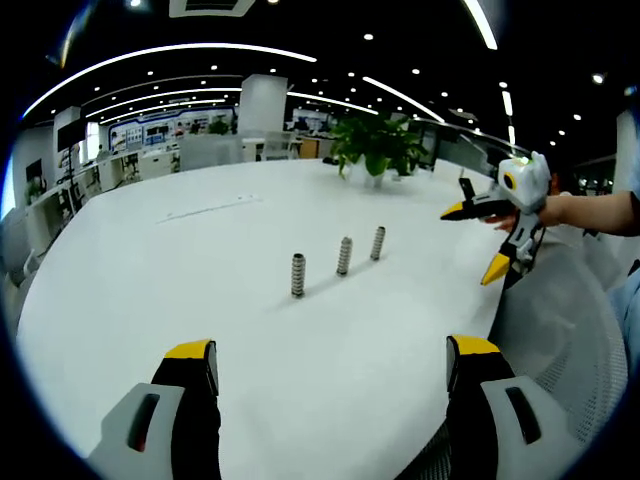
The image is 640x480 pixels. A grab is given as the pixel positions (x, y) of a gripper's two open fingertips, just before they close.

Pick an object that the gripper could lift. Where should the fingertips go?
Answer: [[330, 257], [357, 257]]

